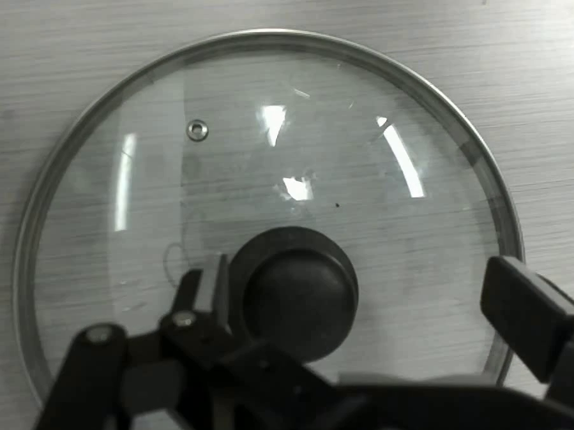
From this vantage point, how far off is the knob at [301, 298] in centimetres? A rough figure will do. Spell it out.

Eighteen centimetres

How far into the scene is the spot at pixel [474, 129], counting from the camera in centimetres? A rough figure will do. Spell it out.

Twenty-four centimetres

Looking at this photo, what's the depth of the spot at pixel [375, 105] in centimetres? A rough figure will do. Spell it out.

Twenty-four centimetres

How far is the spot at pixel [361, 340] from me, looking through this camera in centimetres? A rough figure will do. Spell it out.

Twenty-five centimetres

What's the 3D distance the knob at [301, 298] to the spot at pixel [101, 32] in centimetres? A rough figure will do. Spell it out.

Sixteen centimetres

